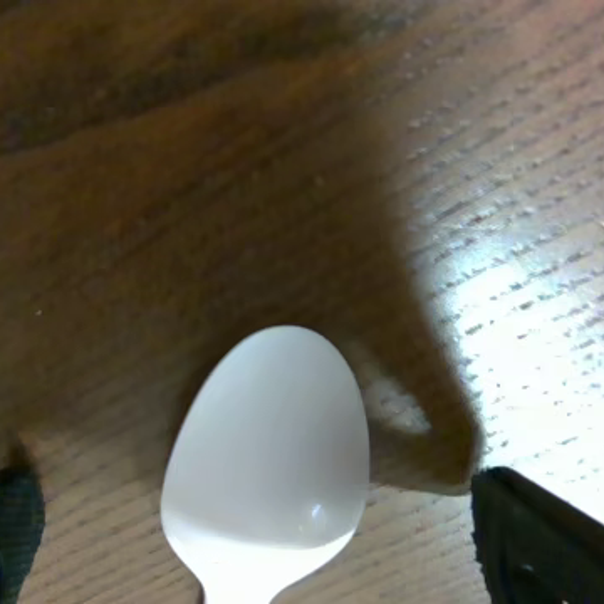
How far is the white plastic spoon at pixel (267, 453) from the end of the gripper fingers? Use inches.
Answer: ~0.5 in
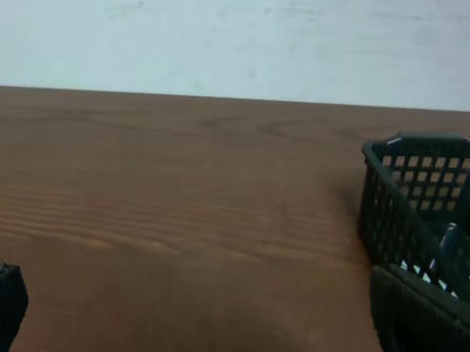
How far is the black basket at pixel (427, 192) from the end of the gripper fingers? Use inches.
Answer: ~13.5 in
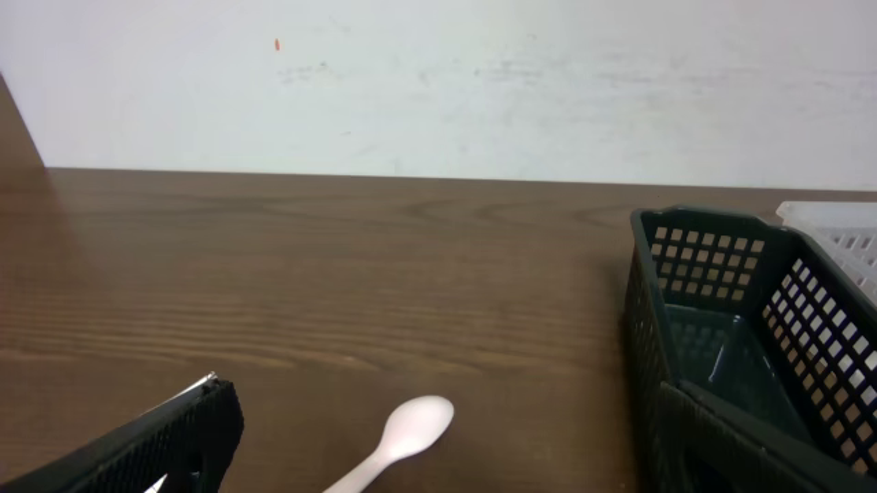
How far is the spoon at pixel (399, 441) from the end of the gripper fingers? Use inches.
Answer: ~7.4 in
